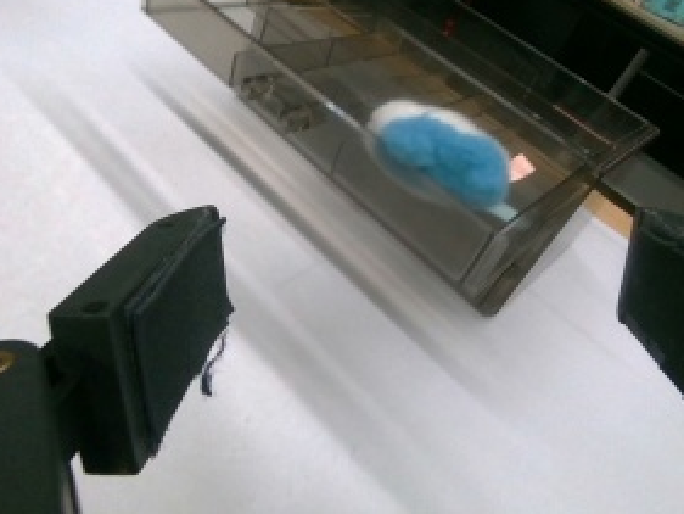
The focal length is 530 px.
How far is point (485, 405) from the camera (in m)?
0.248
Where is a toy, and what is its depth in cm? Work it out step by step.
Position in the image: (439, 157)
Edges: (369, 124), (512, 178)
Size in pixels = √((512 - 369)² + (178 - 124)²) = 153 px
Physical size ≈ 6.0 cm
Depth = focal length × physical size / size in pixels = 530 × 6.0 / 153 = 20.8 cm
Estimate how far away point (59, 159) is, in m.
0.265
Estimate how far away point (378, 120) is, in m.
0.211
